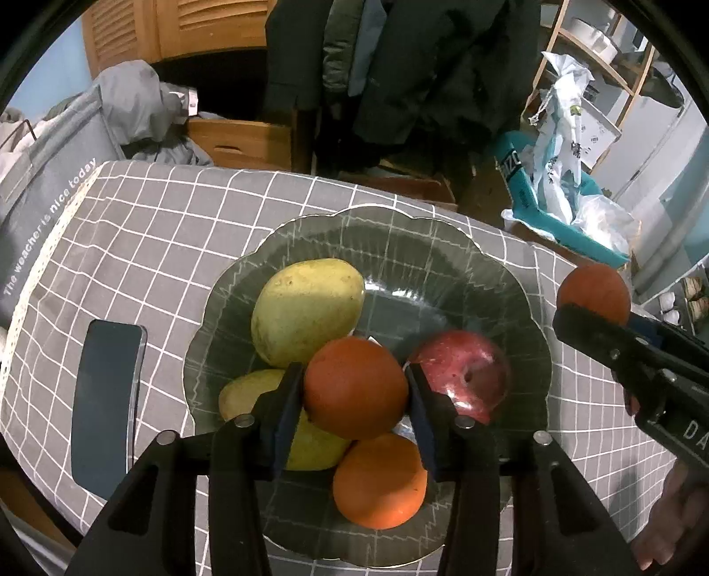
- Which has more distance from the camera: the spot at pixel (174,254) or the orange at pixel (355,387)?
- I'd go with the spot at pixel (174,254).
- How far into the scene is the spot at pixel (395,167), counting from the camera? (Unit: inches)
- The camera is 26.9 inches from the spot at pixel (395,167).
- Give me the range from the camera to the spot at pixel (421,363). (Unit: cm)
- Maybe 15.0 centimetres.
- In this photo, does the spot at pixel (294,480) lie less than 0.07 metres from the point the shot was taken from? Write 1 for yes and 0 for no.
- 0
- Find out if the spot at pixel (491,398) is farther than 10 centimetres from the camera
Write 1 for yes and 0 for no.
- 1
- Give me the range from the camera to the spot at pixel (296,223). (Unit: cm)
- 19.0 centimetres from the camera.
